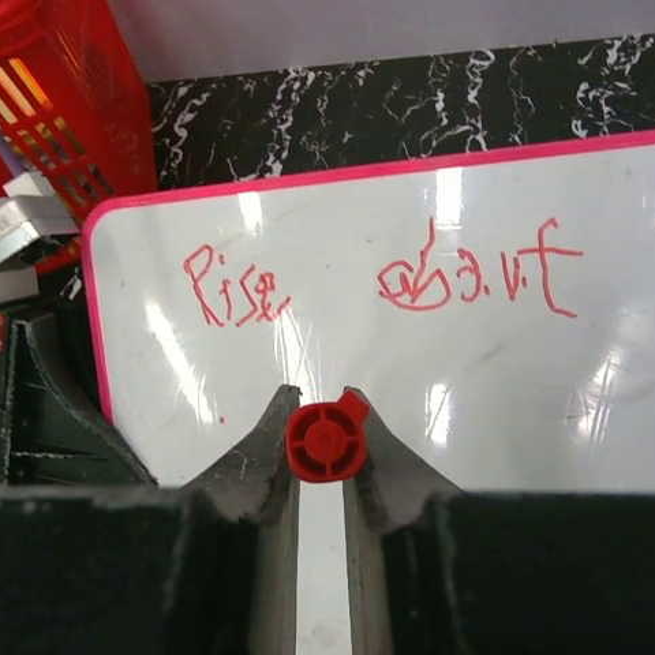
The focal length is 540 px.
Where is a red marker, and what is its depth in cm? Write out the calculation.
Location: (324, 444)
Edges: (324, 481), (328, 401)
Apparent span = sqrt((328 - 324)^2 + (481 - 401)^2) = 80 px
Physical span ≈ 1.5 cm
Depth = focal length * physical span / apparent span = 540 * 1.5 / 80 = 10.1 cm
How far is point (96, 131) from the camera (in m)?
0.444
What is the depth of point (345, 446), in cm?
9.8
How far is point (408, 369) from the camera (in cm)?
26.4
